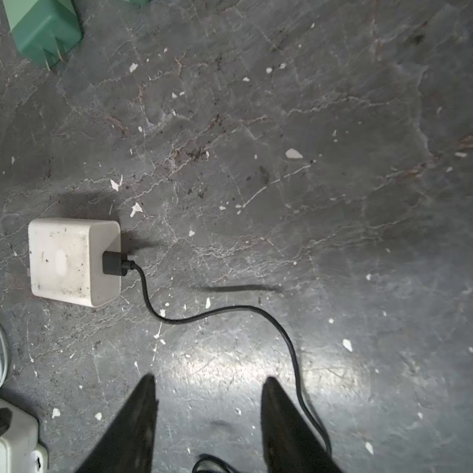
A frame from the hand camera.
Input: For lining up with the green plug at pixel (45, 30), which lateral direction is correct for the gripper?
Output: left
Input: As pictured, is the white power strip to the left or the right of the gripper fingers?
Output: left
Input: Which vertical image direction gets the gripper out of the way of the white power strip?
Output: up
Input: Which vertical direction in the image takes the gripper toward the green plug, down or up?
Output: up
